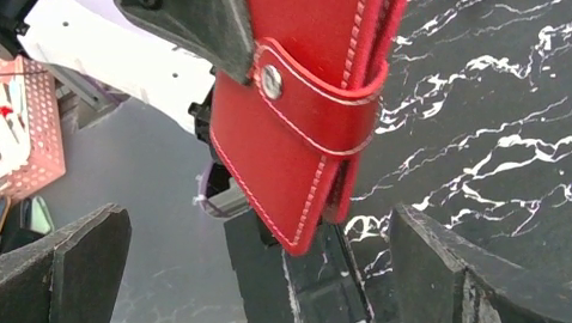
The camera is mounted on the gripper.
which one closer to camera, the spot at pixel (x=231, y=229) or the spot at pixel (x=486, y=264)?
Options: the spot at pixel (x=486, y=264) | the spot at pixel (x=231, y=229)
-> the spot at pixel (x=486, y=264)
Check the photo: how much farther is the spot at pixel (x=172, y=73) than the spot at pixel (x=456, y=298)?
Options: 61.4 centimetres | 27.8 centimetres | 91.4 centimetres | 41.3 centimetres
-> 41.3 centimetres
Find the distance between the spot at pixel (x=83, y=141) and the camera.
Options: 38.6 centimetres | 26.6 centimetres | 56.1 centimetres | 81.5 centimetres
-> 81.5 centimetres
please estimate depth for the spot at pixel (x=11, y=268)
Options: 20.8 centimetres | 6.2 centimetres | 13.9 centimetres | 9.3 centimetres
-> 9.3 centimetres
What depth would a depth sensor at the camera report for the spot at pixel (x=194, y=151)?
Options: 34.1 centimetres | 69.4 centimetres | 16.8 centimetres
-> 69.4 centimetres
